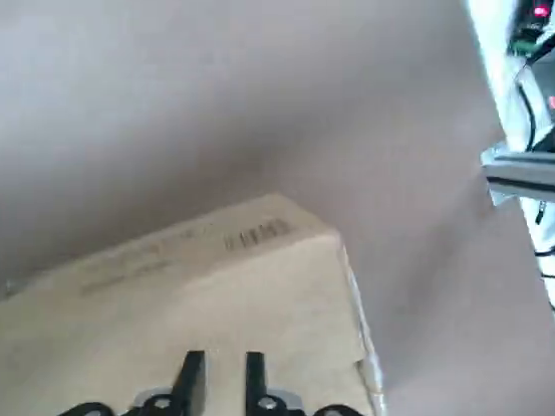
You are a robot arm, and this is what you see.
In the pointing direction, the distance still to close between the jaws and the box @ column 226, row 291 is 12.4 cm.
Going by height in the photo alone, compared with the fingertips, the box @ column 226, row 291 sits higher.
